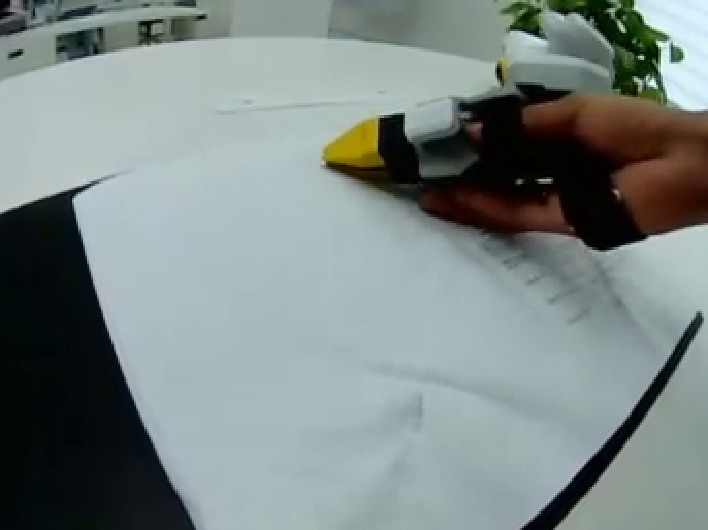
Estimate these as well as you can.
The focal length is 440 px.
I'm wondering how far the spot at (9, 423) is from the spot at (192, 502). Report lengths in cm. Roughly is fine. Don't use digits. eight centimetres
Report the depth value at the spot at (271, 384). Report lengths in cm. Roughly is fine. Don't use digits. fifteen centimetres
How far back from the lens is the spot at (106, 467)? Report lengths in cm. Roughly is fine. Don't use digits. twelve centimetres
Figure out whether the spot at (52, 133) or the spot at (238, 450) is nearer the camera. the spot at (238, 450)
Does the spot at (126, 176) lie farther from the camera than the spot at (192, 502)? yes
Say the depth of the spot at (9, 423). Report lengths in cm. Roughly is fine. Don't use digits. twelve centimetres
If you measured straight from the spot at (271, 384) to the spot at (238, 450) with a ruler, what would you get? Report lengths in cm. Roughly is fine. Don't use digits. three centimetres
